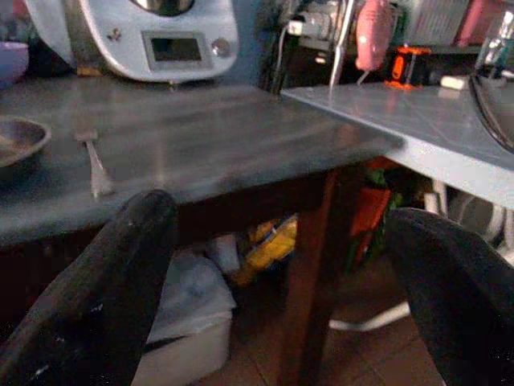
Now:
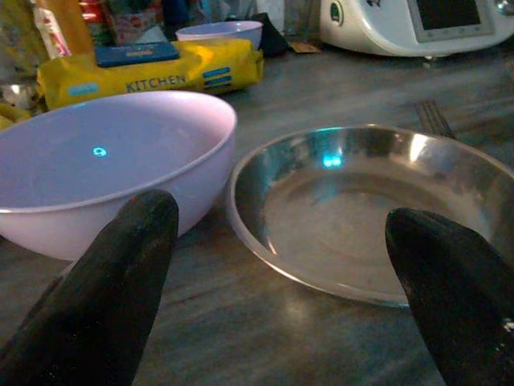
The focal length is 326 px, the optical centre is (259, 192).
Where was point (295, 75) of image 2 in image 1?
[42, 92]
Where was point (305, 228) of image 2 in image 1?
out of view
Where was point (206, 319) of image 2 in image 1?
out of view
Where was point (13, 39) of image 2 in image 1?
out of view
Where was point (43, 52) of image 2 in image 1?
out of view
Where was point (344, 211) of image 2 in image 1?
out of view
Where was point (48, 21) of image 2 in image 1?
out of view
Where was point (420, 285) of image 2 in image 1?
on the gripper
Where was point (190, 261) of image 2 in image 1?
out of view
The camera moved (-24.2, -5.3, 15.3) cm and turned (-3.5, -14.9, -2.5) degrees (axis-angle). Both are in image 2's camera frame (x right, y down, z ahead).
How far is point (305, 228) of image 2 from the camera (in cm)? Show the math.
Match in image 1: out of view, so can't triangulate
Estimated depth ≈ 17.8 cm
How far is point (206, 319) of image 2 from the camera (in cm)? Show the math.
Match in image 1: out of view, so can't triangulate
Estimated depth ≈ 13.5 cm
